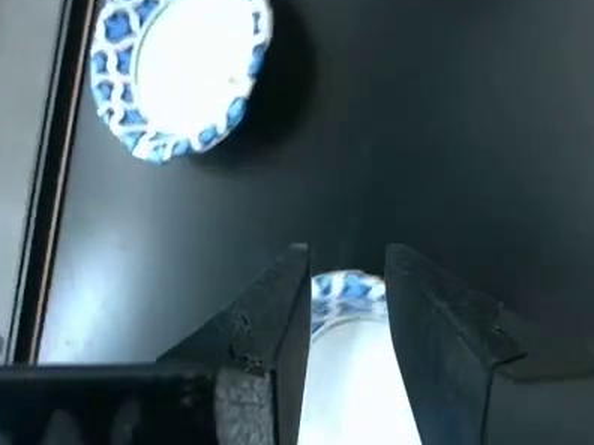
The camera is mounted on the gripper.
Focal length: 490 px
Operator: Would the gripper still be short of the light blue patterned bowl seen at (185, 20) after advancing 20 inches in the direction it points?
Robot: no
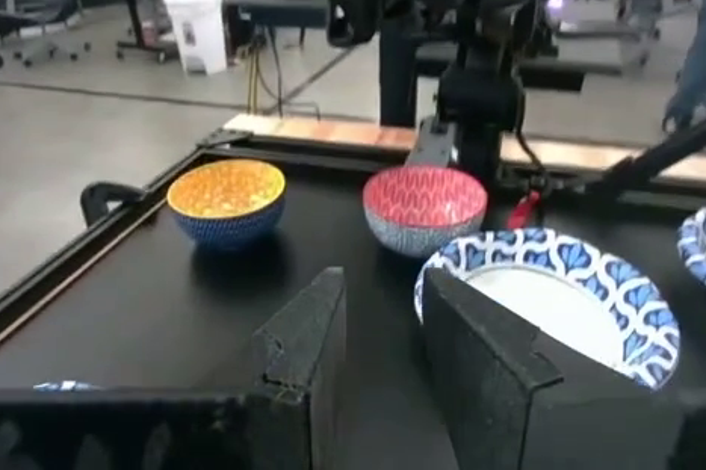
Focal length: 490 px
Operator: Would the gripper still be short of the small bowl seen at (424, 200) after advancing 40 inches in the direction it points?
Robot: no
